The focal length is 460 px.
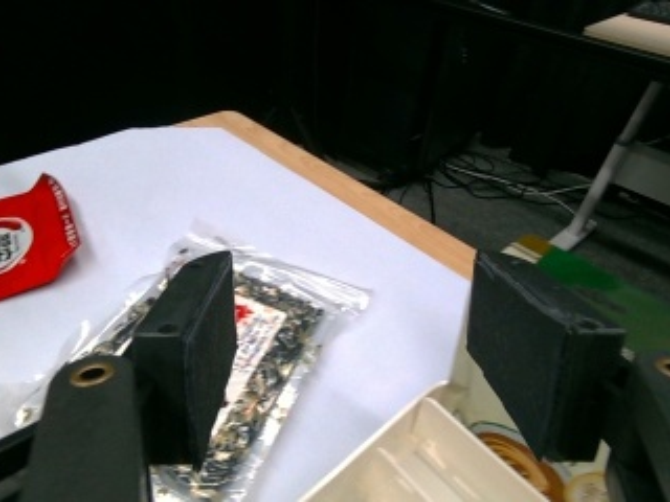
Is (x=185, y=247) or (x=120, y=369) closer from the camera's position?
(x=120, y=369)

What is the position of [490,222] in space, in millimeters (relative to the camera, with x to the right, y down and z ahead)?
(593, -108, 1764)

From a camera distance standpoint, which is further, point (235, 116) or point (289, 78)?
point (289, 78)

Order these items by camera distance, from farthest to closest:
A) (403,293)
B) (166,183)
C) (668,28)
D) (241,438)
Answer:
1. (668,28)
2. (166,183)
3. (403,293)
4. (241,438)

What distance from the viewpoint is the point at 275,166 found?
596 mm

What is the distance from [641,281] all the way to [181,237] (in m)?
1.629

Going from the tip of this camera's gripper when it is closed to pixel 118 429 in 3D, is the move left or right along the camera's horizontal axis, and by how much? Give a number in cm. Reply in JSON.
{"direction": "left", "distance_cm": 2.9}

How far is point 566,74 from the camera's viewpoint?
6.038 ft

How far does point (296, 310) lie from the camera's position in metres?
0.387

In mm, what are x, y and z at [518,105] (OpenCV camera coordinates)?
(810, -645, 2049)

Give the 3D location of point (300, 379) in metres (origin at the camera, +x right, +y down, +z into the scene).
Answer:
(-0.026, 0.096, 0.339)

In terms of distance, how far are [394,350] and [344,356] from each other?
44 mm

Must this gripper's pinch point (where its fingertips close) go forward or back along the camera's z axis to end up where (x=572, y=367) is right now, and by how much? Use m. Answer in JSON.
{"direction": "back", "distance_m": 0.043}

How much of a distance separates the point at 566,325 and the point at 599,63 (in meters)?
1.080

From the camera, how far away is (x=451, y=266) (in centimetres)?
49.1

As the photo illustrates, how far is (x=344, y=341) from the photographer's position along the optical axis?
38.6cm

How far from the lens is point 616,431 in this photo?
2.69 inches

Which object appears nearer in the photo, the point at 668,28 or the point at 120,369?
the point at 120,369

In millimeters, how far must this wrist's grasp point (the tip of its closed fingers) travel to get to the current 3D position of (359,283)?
331

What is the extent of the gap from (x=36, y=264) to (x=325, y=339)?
27.5cm

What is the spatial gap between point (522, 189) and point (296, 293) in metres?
1.780

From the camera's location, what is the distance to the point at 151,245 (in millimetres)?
452

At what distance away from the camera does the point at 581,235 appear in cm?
168.7

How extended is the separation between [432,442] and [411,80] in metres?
1.469

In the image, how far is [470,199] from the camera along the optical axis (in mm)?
1878

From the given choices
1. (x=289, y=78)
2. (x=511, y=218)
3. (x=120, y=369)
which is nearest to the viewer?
(x=120, y=369)

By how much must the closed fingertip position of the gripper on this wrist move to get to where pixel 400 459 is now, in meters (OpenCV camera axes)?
(0.040, 0.131, 0.190)
